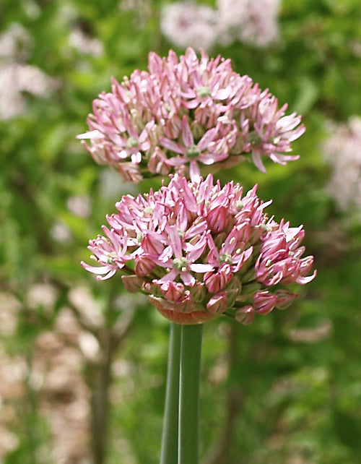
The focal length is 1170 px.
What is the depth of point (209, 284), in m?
0.276
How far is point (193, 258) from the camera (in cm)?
27.7
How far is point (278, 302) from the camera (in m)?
0.287
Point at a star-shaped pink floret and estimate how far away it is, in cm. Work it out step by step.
Position in the image: (194, 149)
Endpoints: (162, 144), (227, 151)
Apparent size = sqrt((227 - 162)**2 + (151 - 144)**2) = 65 px
Physical size ~ 1.8 cm
Distance from the camera = focal length * physical size / apparent size = 1170 * 1.8 / 65 = 32.4 cm
